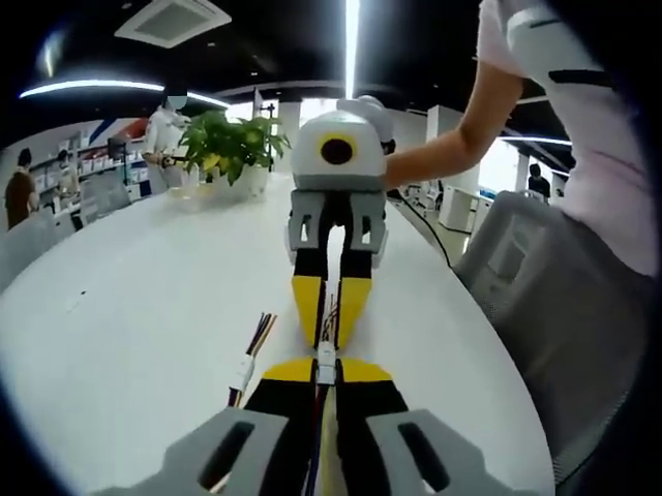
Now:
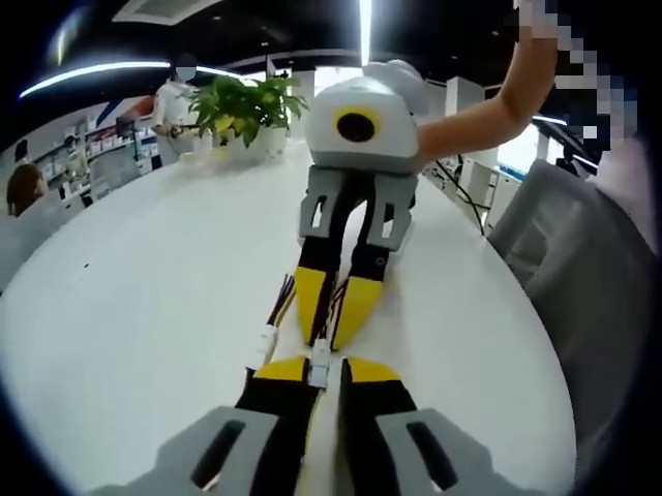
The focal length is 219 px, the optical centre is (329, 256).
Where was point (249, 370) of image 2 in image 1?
[232, 389]
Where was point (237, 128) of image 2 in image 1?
[222, 167]
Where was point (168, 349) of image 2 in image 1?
[165, 369]
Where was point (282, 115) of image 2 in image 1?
[265, 153]
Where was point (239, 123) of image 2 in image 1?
[224, 162]
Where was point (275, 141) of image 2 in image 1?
[258, 179]
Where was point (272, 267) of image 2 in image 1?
[252, 303]
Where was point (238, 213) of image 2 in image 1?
[223, 252]
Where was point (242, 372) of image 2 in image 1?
[226, 391]
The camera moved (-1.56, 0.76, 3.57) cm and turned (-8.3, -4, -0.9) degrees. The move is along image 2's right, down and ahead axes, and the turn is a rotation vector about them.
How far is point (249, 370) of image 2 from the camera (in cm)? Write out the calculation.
Same point in image 1: (232, 389)
Lens distortion: too large to triangulate
Depth by eye ≈ 10.7 cm
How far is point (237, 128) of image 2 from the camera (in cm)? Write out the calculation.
Same point in image 1: (222, 167)
Lens distortion: too large to triangulate
Depth by eye ≈ 47.7 cm
